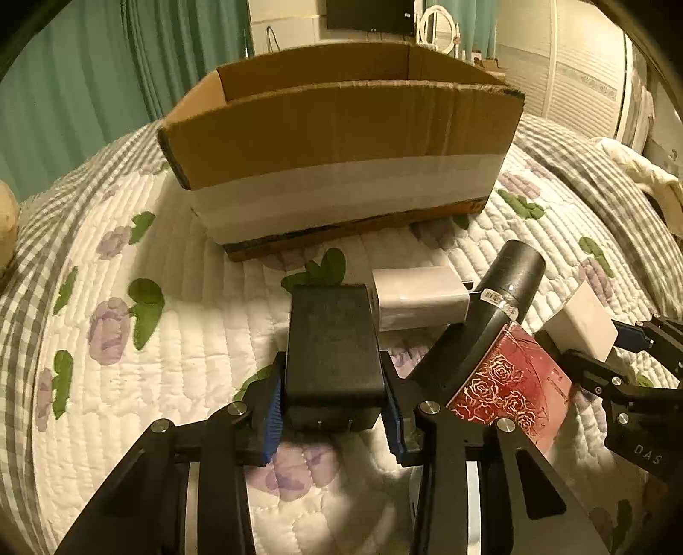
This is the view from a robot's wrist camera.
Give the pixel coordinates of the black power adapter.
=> (333, 342)
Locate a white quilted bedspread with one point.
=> (192, 342)
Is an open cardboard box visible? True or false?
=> True.
